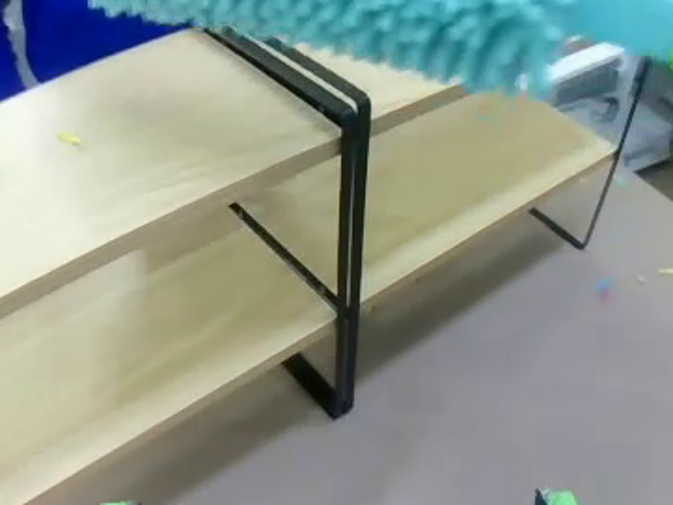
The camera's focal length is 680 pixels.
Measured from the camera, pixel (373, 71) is 48.0 cm away.
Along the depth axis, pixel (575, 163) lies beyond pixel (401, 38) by 43.2 cm.
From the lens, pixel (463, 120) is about 75.7 cm away.
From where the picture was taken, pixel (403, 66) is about 29.3 cm away.
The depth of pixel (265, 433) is 65.3 cm.
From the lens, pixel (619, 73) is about 158.4 cm away.
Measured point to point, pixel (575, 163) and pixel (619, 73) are 105.0 cm apart.
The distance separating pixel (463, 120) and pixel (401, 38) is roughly 49.7 cm.
